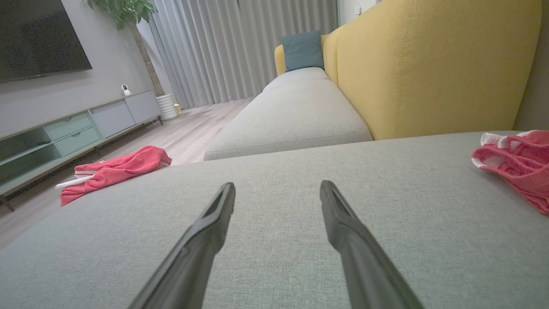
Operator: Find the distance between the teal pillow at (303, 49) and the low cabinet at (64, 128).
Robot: about 100.1 in
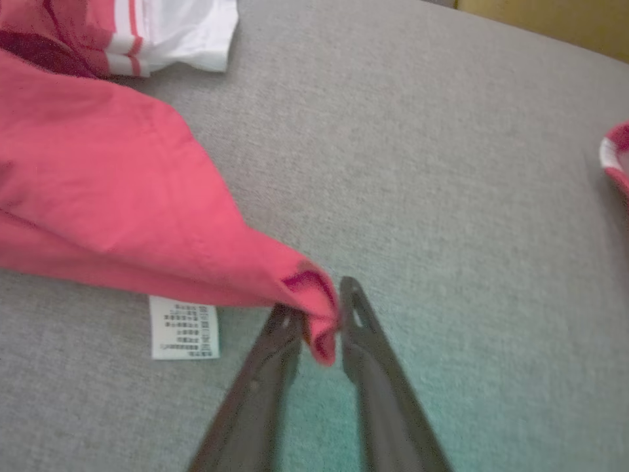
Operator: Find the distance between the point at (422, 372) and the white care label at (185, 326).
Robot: about 3.8 in
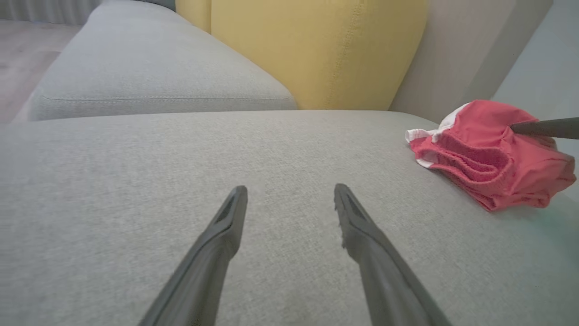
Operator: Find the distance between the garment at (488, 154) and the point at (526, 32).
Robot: about 22.9 in
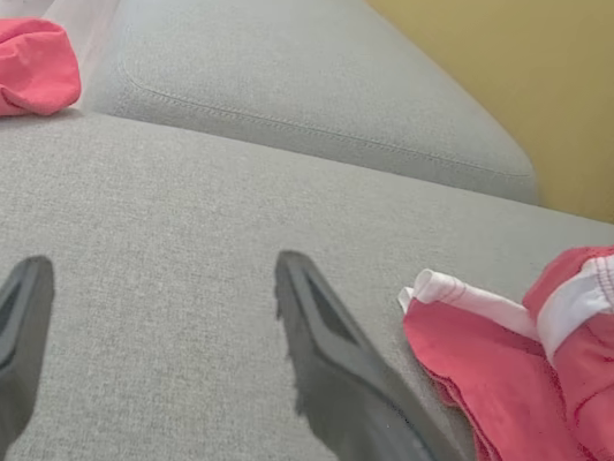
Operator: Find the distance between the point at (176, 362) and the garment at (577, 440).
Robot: about 6.4 in
